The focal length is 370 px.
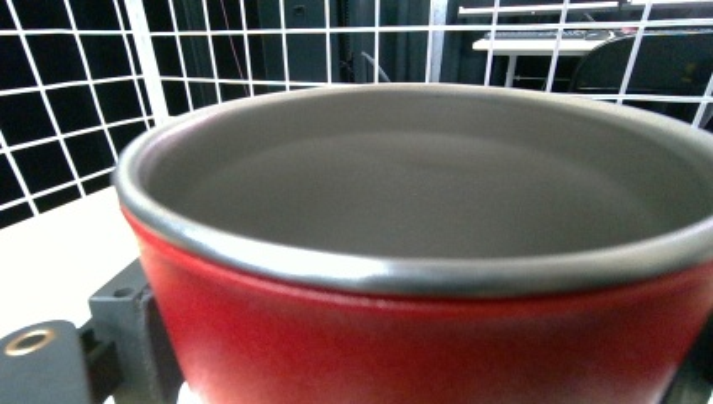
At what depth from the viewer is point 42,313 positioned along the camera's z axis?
0.770ft

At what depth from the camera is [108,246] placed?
0.999ft

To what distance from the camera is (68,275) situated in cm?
27.0

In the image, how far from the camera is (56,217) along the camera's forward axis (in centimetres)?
35.2

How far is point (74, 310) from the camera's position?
23.8 centimetres
